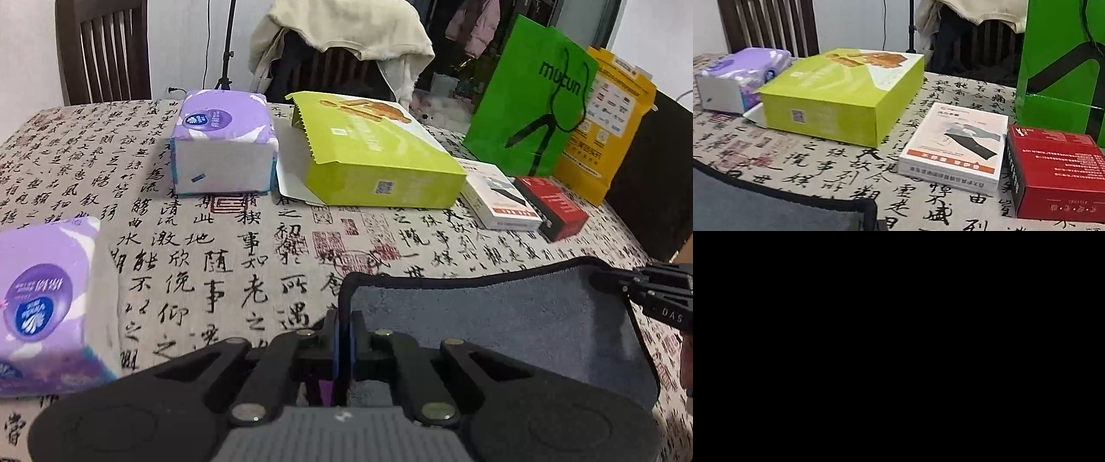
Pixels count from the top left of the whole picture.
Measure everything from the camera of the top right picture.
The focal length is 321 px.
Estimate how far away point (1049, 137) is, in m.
0.29
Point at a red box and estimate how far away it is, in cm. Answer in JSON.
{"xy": [1064, 173], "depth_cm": 24.5}
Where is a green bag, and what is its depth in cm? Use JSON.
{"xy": [1090, 31], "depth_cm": 28.0}
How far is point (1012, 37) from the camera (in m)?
1.07
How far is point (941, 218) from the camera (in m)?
0.26
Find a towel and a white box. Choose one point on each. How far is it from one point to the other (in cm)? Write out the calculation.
Towel: pixel (694, 220), depth ≈ 19.4 cm
White box: pixel (957, 147), depth ≈ 30.8 cm
Difference in the image plane ≈ 21.3 cm
Depth difference = 30.8 − 19.4 = 11.4 cm
Straight-line distance = √(difference in the image plane² + depth difference²) = √(21.3² + 11.4²) = 24.2 cm
